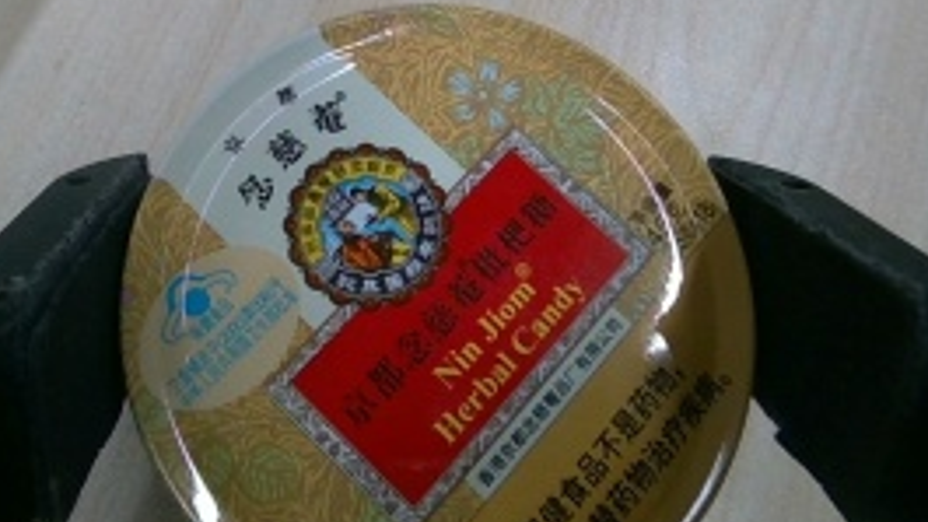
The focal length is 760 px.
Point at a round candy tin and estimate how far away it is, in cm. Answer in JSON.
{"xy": [442, 320], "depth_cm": 7.8}
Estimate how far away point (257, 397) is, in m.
0.076
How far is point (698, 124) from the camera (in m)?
0.126
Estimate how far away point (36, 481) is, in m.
0.068
